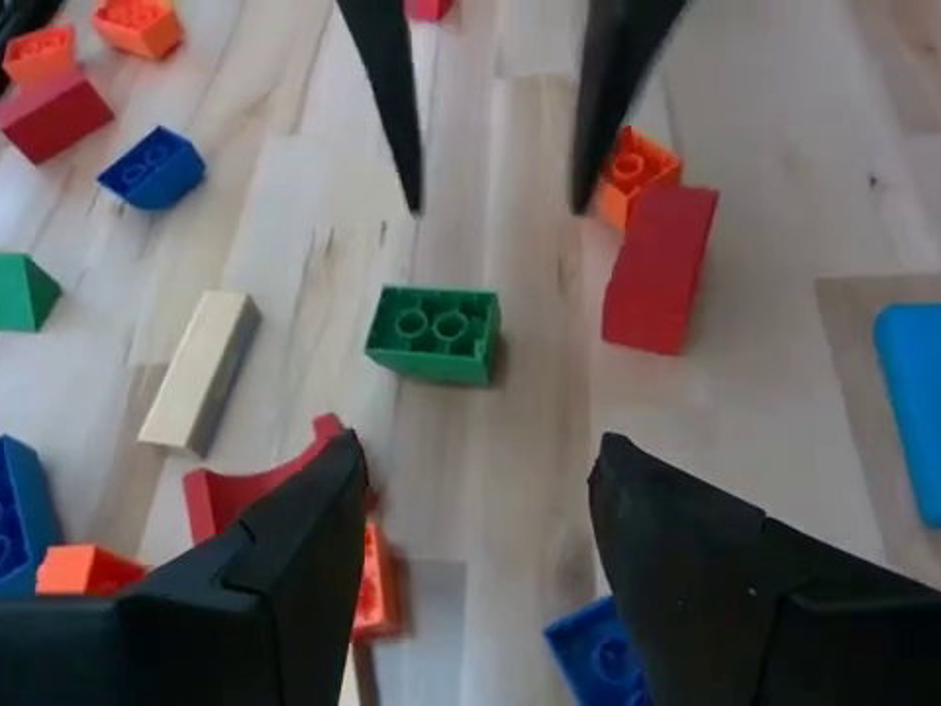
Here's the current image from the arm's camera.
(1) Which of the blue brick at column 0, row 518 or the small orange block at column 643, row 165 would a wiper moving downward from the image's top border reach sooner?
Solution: the small orange block
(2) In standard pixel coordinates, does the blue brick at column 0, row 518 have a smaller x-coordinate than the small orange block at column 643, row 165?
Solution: yes
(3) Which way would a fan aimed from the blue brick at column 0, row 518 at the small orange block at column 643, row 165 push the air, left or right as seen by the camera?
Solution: right
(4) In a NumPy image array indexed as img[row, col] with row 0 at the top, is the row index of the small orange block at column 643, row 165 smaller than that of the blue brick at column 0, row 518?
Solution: yes
